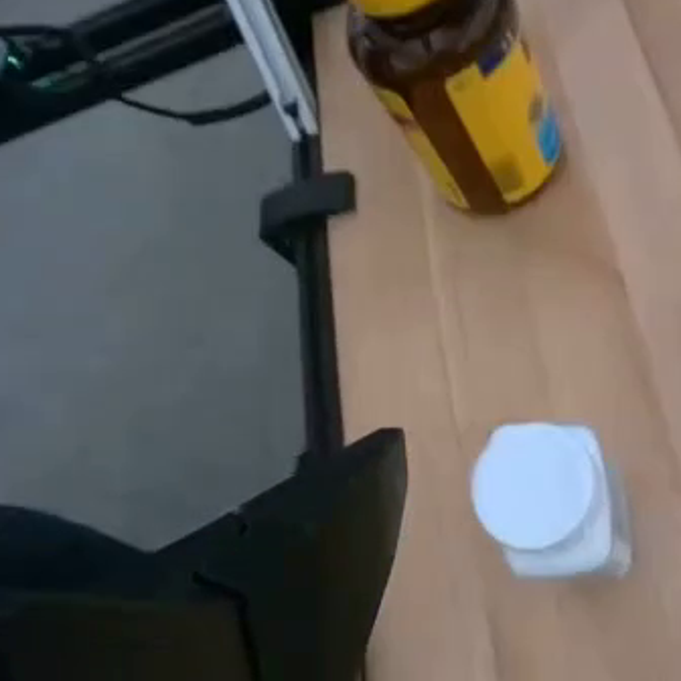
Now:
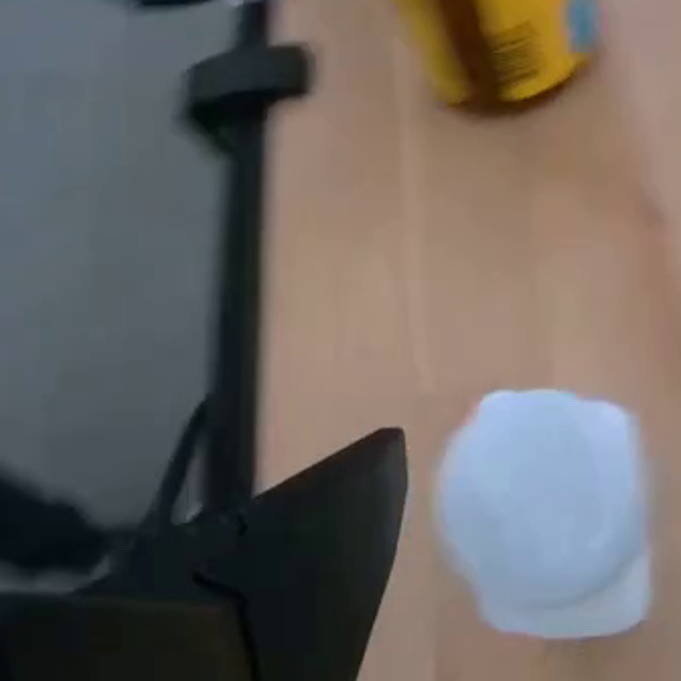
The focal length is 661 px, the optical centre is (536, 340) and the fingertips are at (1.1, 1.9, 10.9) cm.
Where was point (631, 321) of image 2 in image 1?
[606, 362]
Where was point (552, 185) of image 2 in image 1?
[541, 264]
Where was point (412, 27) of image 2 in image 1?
[426, 161]
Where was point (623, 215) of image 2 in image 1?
[595, 282]
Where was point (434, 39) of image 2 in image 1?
[444, 171]
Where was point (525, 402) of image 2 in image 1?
[523, 430]
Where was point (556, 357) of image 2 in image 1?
[555, 393]
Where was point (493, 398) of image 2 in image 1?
[503, 430]
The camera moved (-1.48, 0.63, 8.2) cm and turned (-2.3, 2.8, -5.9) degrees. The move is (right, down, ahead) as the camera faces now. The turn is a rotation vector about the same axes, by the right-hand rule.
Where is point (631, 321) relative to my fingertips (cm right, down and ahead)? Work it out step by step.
In image 1: (606, 362)
Lens distortion: small
Without the rotation = (606, 362) rotated by (2.3, -2.8, 5.9) degrees = (572, 341)
Shift in x = 572 − 631 = -59 px
Pixels from centre = 572 − 536 = 36 px
Depth = (focal length × move right − pixels from centre × move ahead) / shift = (661 × (-1.48) − 36 × 8.2) / (-59) = (-978.28 − 295.2) / (-59) = -1273.48 / (-59) = 21.6 cm
Right of the camera = (x − centre x) × depth / focal length = (631 − 536) × 21.6 / 661 = 3.1 cm
Down from the camera = (y − centre y) × depth / focal length = (321 − 340) × 21.6 / 661 = -0.6 cm
Offset = (right, down, depth) − fingertips = (3.1, -0.6, 21.6) − (1.1, 1.9, 10.9) = (2.0, -2.5, 10.7) cm
Between the fingers? no
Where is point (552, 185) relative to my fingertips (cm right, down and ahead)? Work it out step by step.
In image 1: (541, 264)
Lens distortion: small
Without the rotation = (541, 264) rotated by (2.3, -2.8, 5.9) degrees = (518, 236)
Shift in y = 236 − 185 = 51 px
Pixels from centre = 236 − 340 = -104 px
Depth = (focal length × move down − pixels from centre × move ahead) / shift = (661 × 0.63 − (-104) × 8.2) / 51 = (416.43 − (-852.8)) / 51 = 1269.23 / 51 = 24.9 cm
Right of the camera = (x − centre x) × depth / focal length = (552 − 536) × 24.9 / 661 = 0.6 cm
Down from the camera = (y − centre y) × depth / focal length = (185 − 340) × 24.9 / 661 = -5.8 cm
Offset = (right, down, depth) − fingertips = (0.6, -5.8, 24.9) − (1.1, 1.9, 10.9) = (-0.5, -7.7, 14.0) cm
Between the fingers? no
